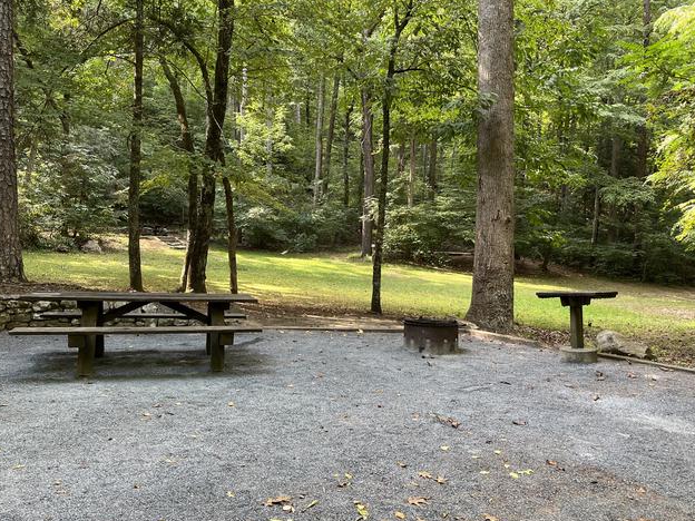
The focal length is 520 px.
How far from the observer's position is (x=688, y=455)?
3095mm

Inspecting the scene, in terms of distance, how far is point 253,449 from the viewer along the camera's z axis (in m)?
2.94

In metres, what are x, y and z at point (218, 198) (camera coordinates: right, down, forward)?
(-6.20, -2.98, 24.94)

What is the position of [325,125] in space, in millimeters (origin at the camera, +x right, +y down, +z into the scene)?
(-1499, -9346, 35697)

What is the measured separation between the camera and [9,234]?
7156mm

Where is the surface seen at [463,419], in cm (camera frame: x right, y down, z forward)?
(81, 111, 364)

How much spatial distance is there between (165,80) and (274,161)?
47.4 feet

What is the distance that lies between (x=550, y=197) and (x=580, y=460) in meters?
20.7

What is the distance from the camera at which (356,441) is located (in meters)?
3.14

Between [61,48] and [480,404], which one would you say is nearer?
[480,404]

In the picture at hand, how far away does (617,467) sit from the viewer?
114 inches

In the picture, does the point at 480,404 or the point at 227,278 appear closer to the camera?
the point at 480,404

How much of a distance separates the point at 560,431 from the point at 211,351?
3230 millimetres

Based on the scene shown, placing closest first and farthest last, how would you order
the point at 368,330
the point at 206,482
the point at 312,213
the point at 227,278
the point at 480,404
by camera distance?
the point at 206,482, the point at 480,404, the point at 368,330, the point at 227,278, the point at 312,213

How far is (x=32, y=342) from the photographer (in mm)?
5836

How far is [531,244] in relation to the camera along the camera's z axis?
2247 centimetres

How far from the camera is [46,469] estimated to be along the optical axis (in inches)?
102

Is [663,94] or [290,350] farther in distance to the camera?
[663,94]

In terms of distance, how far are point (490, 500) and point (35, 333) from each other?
11.2 feet

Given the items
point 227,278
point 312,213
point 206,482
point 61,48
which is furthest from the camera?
point 312,213

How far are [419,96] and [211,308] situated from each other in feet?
19.1

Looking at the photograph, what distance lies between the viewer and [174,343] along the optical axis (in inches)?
243

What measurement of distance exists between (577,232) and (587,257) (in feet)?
5.92
